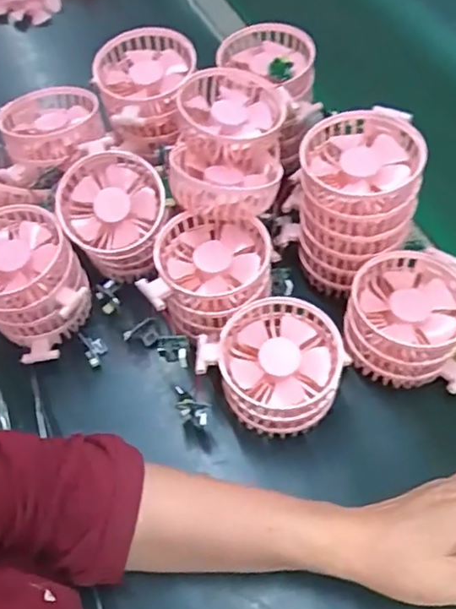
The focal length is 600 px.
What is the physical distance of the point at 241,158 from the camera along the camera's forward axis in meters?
0.494

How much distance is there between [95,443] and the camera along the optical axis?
1.423 feet

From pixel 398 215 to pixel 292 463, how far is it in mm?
217

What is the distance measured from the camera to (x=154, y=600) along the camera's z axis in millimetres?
444

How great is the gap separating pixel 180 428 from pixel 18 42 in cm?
71.6

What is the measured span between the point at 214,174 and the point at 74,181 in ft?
0.440

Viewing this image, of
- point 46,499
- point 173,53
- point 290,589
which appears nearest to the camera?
point 46,499

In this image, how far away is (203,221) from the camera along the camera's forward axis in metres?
0.518

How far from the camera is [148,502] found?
0.402 meters

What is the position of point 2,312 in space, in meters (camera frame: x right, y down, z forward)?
(-0.187, 0.007, 0.489)

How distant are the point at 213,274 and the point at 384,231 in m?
0.139

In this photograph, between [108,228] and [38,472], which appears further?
[108,228]

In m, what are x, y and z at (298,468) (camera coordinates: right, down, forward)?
(0.058, 0.134, 0.502)

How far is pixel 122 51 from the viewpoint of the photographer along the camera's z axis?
1.869ft

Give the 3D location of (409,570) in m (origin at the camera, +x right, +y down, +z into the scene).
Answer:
(0.106, 0.154, 0.362)

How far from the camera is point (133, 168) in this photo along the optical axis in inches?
21.11

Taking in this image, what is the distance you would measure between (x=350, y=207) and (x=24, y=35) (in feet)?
2.297

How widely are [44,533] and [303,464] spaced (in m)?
0.216

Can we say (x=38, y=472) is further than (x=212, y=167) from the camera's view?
No

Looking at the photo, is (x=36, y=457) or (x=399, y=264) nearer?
(x=36, y=457)

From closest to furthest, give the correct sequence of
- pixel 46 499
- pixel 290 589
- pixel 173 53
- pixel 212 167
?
pixel 46 499 → pixel 290 589 → pixel 212 167 → pixel 173 53

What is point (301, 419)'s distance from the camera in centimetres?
45.9

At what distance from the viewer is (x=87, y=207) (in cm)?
52.6
